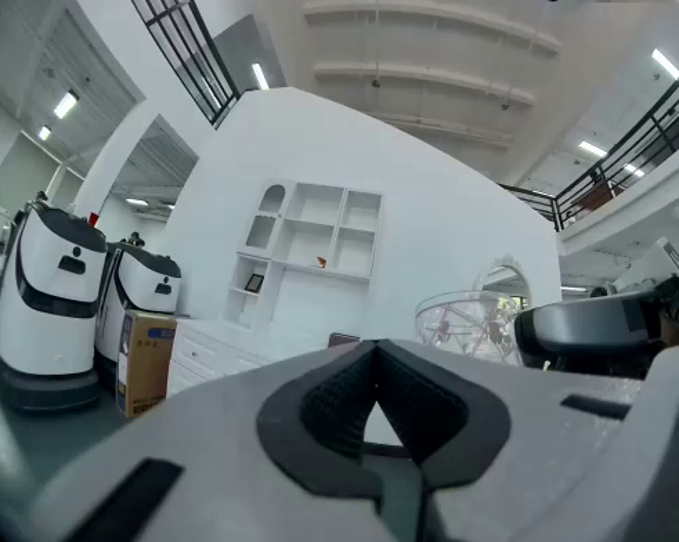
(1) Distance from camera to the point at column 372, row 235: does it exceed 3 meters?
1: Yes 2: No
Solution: 2: No
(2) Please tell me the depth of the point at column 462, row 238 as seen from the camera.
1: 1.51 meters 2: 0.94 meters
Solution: 1: 1.51 meters
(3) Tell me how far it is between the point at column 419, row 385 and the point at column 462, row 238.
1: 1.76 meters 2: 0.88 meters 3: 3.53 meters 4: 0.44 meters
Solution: 1: 1.76 meters
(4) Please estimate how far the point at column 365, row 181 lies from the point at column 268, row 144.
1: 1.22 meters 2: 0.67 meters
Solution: 1: 1.22 meters
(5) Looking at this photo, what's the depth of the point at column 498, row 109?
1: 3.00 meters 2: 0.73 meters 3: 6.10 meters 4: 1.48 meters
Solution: 1: 3.00 meters
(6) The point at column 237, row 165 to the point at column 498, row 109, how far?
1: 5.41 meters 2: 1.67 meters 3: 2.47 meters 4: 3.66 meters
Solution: 1: 5.41 meters
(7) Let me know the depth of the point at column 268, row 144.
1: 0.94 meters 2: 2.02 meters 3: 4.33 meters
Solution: 2: 2.02 meters
